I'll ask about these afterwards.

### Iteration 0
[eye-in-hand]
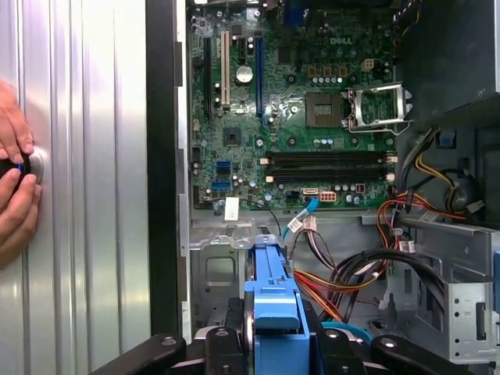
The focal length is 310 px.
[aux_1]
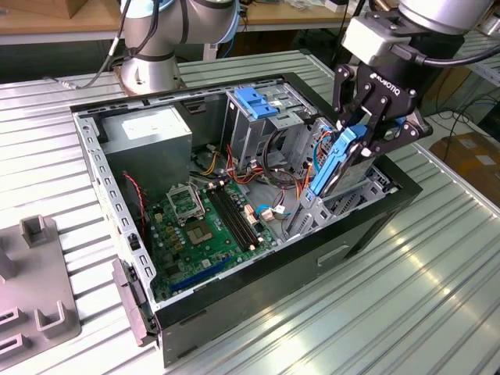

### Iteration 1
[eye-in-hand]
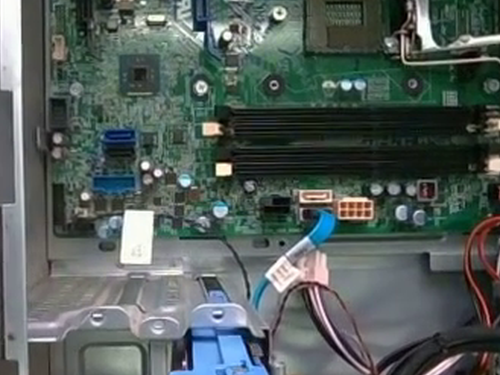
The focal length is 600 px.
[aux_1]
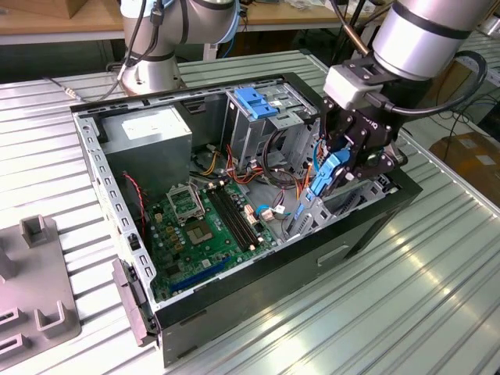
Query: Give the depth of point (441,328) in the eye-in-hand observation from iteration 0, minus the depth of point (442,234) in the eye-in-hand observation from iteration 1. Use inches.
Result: -2.4
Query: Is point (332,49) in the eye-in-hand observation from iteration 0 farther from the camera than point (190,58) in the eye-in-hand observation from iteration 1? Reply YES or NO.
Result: YES

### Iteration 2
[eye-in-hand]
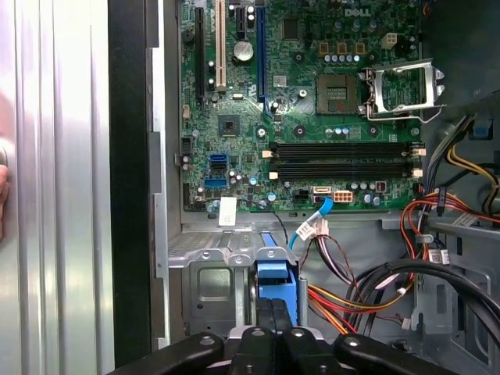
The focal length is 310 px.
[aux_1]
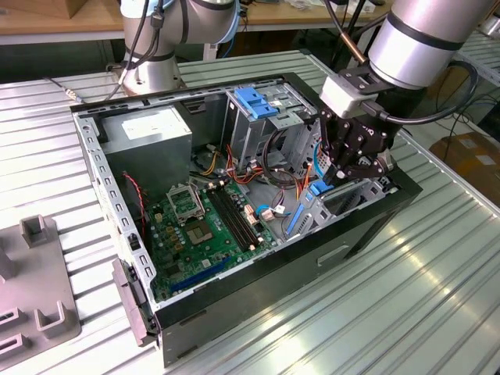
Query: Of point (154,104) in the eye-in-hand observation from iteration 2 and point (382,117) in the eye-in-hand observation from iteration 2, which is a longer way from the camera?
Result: point (382,117) in the eye-in-hand observation from iteration 2
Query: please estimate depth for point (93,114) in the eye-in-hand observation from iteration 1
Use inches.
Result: 12.3
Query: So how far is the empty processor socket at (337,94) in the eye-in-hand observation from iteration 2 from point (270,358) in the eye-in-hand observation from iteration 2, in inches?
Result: 11.1
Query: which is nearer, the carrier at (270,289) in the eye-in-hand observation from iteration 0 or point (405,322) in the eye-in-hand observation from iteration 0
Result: carrier at (270,289) in the eye-in-hand observation from iteration 0
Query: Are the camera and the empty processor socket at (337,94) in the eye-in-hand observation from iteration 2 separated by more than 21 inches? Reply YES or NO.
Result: NO
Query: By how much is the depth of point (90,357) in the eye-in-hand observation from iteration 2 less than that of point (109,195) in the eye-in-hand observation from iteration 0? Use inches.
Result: 2.2
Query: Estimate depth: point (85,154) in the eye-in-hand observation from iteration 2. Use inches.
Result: 12.9
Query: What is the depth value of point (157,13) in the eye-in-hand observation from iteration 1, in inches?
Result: 12.6
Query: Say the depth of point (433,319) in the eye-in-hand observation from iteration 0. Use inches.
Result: 12.0
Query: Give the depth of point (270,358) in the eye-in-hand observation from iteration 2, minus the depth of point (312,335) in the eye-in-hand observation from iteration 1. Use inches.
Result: -9.7
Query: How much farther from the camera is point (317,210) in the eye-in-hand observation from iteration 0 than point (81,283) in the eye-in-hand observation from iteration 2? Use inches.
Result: 2.1
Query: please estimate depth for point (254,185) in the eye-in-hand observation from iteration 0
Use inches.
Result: 14.5
